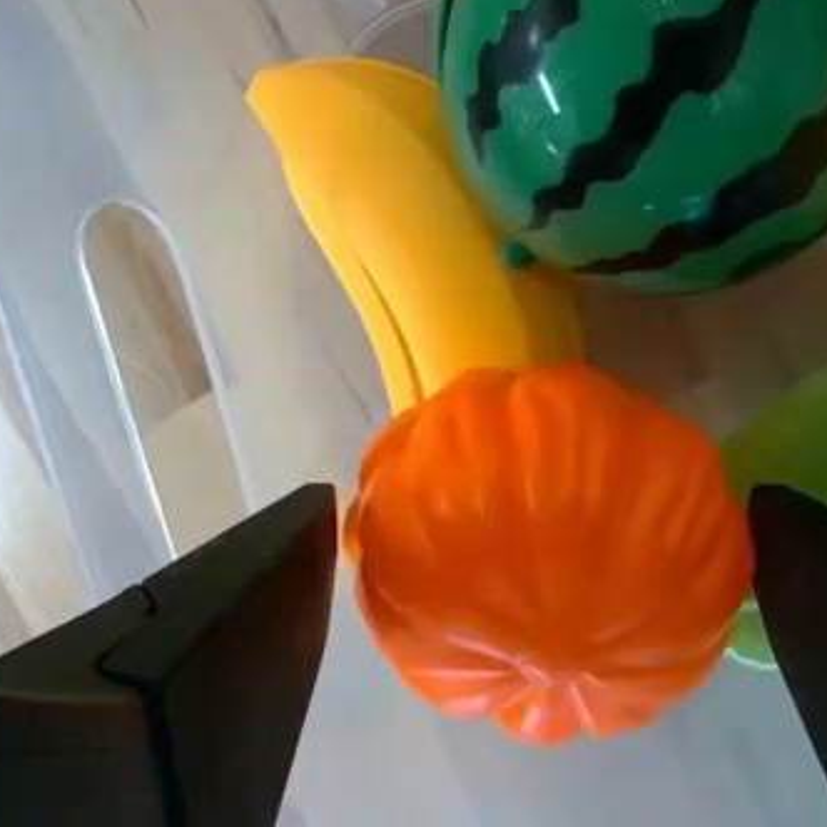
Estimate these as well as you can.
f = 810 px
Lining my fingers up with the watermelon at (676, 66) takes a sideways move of 0.4 in to the right.
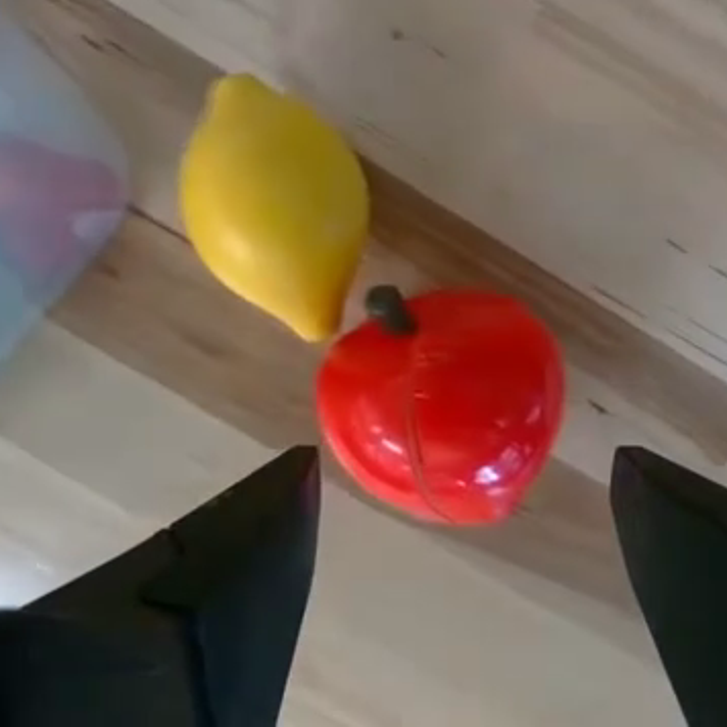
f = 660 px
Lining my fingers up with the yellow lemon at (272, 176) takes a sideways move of 1.7 in to the left.
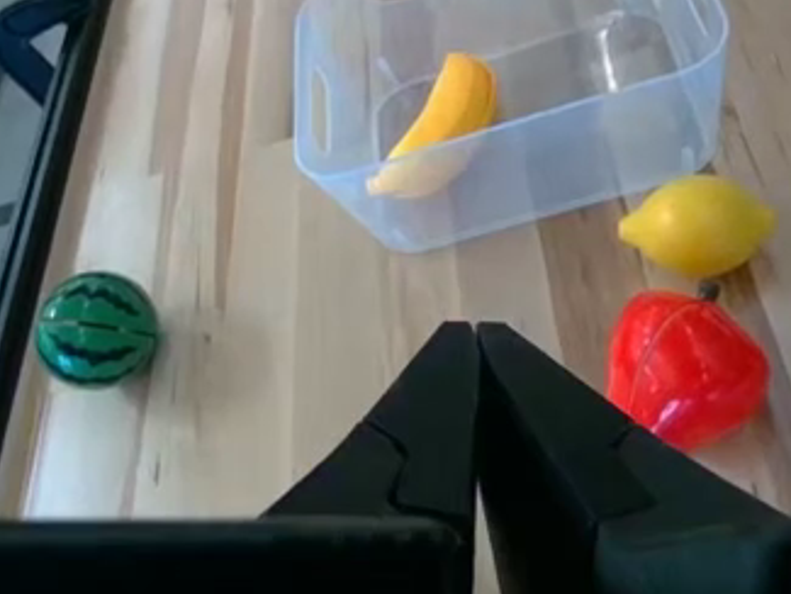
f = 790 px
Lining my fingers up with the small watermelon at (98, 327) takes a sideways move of 6.8 in to the left.
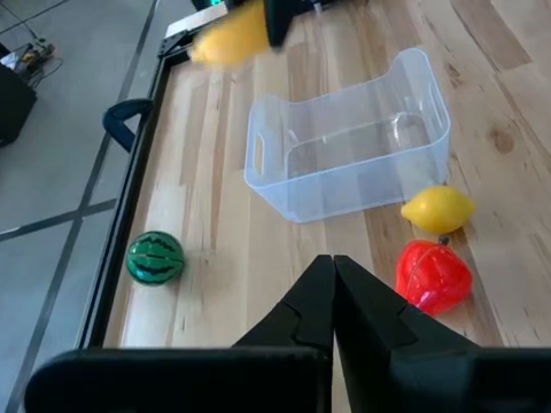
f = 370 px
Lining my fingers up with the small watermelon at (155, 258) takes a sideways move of 6.8 in to the left.
